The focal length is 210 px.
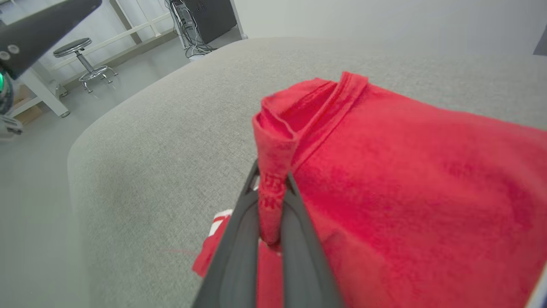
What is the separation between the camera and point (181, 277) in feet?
0.446

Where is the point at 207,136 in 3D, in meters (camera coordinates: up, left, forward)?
(0.015, 0.072, 0.235)

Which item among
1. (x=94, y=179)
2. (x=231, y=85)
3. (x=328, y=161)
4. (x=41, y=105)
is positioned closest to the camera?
(x=328, y=161)

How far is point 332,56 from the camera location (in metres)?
0.324

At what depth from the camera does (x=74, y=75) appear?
7.278 feet

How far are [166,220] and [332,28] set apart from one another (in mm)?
738

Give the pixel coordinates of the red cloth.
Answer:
(271,201)

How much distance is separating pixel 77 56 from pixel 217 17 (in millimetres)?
1481

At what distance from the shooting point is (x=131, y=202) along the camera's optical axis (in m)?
0.199

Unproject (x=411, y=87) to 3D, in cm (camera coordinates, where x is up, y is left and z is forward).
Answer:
(6.4, -14.3, 21.2)

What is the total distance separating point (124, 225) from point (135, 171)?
2.58 inches

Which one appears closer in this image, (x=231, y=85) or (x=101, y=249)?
(x=101, y=249)

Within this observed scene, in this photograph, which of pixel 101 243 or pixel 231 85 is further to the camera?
pixel 231 85

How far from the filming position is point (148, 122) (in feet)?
0.971

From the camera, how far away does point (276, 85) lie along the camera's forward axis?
28.1 centimetres

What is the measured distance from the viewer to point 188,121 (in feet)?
0.888

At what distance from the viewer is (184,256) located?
0.479ft

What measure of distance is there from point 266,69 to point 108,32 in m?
2.921

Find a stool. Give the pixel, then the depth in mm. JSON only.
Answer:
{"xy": [83, 60], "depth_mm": 2057}
